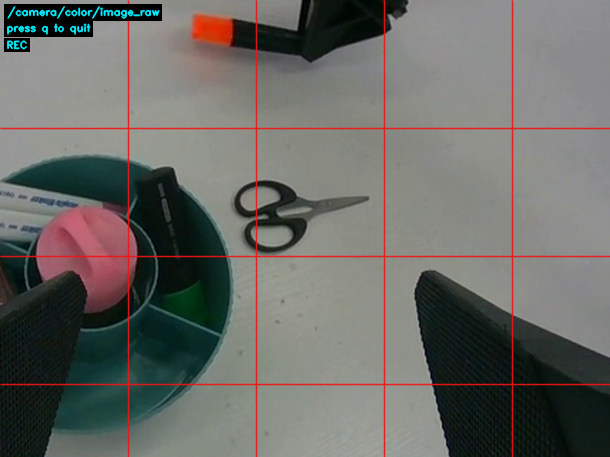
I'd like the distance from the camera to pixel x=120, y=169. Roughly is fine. about 0.32 meters
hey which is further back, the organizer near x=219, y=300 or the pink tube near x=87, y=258 the organizer
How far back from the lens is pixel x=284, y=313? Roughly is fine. about 0.41 meters
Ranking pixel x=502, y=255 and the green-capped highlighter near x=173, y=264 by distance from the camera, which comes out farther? pixel x=502, y=255
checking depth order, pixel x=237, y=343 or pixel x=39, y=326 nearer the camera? pixel x=39, y=326
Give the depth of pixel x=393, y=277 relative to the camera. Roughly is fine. about 0.45 meters
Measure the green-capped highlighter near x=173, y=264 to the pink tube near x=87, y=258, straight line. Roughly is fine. about 0.10 meters
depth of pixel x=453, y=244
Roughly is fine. about 0.49 meters
